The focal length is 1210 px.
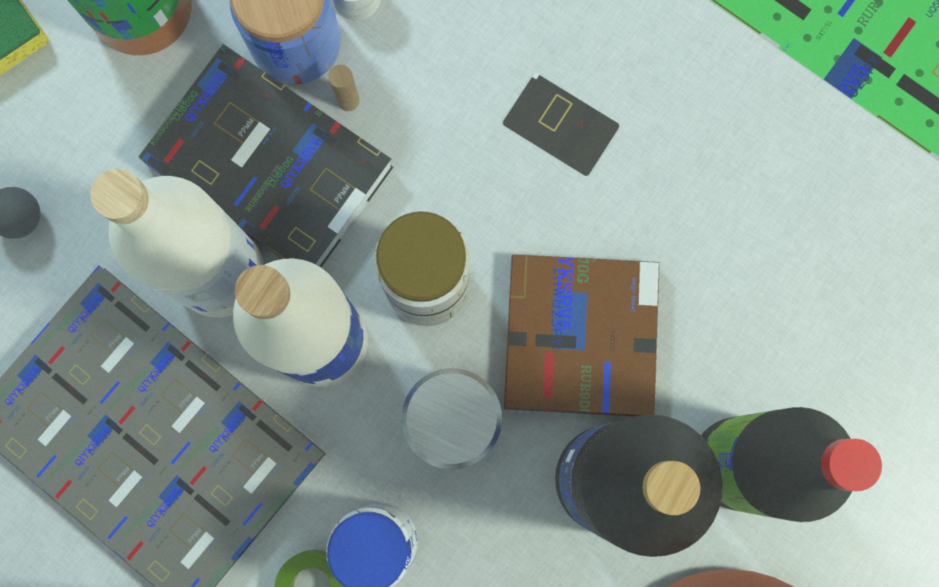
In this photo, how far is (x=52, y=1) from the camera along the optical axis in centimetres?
104.3

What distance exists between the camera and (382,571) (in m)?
0.85

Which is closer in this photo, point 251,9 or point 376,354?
point 251,9

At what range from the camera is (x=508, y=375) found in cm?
98.0

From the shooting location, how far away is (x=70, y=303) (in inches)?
38.95

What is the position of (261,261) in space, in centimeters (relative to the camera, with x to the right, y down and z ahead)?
(-17.1, -2.6, 99.8)

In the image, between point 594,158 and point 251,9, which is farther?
point 594,158

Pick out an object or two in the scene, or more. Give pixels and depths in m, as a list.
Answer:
- bottle [174,239]: 0.787 m
- book [268,158]: 0.994 m

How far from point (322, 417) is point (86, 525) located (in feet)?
0.67

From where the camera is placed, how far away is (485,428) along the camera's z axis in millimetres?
884

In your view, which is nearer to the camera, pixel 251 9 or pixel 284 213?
pixel 251 9

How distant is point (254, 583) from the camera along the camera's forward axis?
3.204 feet

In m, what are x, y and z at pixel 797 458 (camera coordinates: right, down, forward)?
(0.204, 0.103, 0.757)

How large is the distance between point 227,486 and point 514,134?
0.38 metres

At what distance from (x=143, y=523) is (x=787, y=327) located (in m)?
0.55

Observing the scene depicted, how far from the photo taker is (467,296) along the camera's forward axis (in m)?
1.00

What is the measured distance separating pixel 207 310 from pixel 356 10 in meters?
0.28

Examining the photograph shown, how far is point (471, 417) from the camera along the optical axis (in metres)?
0.89
